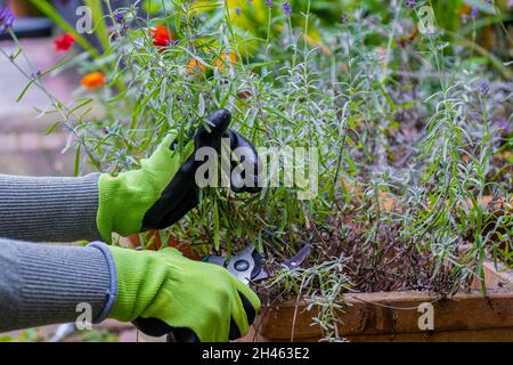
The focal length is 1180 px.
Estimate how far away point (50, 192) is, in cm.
127.6
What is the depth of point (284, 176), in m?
1.24
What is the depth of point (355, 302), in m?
1.24
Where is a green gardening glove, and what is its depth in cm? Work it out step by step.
Location: (167, 183)
Edge pixels: (97, 224), (243, 137)
Size in pixels = sqrt((243 - 97)**2 + (224 - 137)**2) = 170 px
True size ~ 18.2 cm
Depth = focal length * true size / size in pixels = 1180 * 18.2 / 170 = 126.3 cm
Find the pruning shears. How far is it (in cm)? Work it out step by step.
Location: (245, 275)
Edge pixels: (168, 334), (309, 244)
Size in pixels = sqrt((309 - 168)**2 + (334 - 244)**2) = 167 px
True size ~ 17.8 cm
Depth = focal length * true size / size in pixels = 1180 * 17.8 / 167 = 125.8 cm
